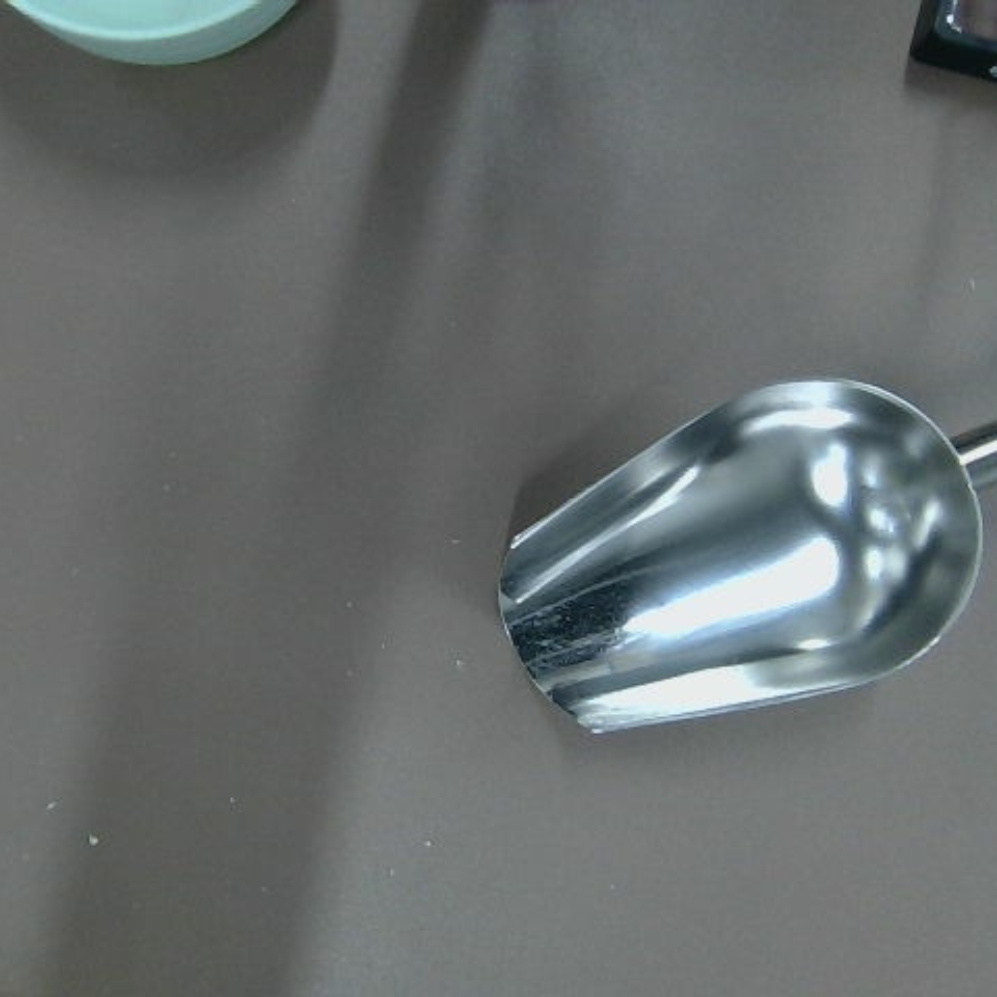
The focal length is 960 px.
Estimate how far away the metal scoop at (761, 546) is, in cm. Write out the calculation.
True span ≈ 15.1 cm
Opposite edges: (500, 597), (979, 505)
Apparent span = √((979 - 500)² + (597 - 505)²) = 488 px
Distance = focal length · true span / apparent span = 960 · 15.1 / 488 = 29.7 cm
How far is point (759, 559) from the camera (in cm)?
32.0
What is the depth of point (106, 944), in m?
0.341
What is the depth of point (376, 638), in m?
0.342
